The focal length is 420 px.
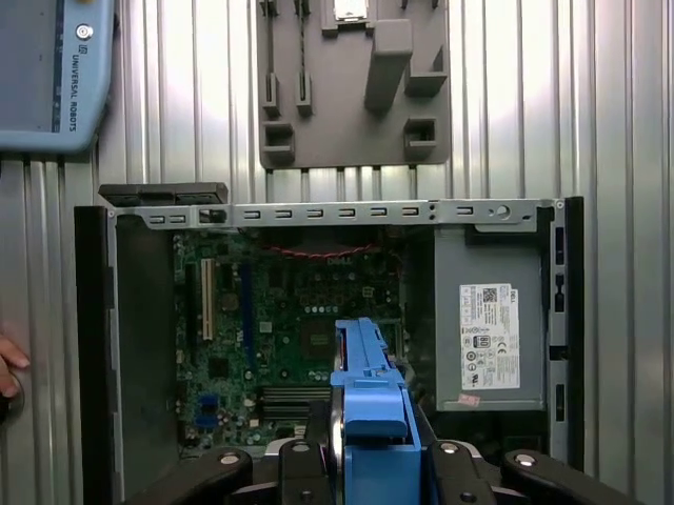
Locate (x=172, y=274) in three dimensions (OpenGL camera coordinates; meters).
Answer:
(-0.177, -0.017, -0.446)

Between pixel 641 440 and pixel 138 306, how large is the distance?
0.547 m

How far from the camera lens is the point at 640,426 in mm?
462

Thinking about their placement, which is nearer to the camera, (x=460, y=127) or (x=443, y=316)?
(x=443, y=316)

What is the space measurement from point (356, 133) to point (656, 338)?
1.329 feet

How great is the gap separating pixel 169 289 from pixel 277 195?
154 millimetres

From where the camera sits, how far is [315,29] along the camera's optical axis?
17.80 inches

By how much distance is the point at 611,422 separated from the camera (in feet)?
1.519

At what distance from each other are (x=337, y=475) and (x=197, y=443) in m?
0.401

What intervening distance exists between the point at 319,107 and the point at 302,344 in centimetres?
25.8

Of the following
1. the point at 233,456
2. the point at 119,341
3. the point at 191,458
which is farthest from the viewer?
the point at 191,458

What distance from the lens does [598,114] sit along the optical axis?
1.499 feet

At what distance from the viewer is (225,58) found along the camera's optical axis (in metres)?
0.463

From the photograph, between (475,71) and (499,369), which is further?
(475,71)

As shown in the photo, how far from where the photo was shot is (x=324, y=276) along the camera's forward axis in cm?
44.5

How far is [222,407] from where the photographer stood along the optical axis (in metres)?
0.450

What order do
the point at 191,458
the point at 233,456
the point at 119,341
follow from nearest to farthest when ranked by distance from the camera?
the point at 233,456
the point at 119,341
the point at 191,458

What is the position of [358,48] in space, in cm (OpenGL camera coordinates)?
(2.4, 22.9, -45.2)

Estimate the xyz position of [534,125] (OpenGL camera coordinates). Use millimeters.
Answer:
(219, 147, -458)

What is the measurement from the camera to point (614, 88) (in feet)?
1.497

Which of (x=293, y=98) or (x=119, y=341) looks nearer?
(x=119, y=341)

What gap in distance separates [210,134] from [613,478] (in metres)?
0.597

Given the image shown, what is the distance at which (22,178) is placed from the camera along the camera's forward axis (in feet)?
1.540
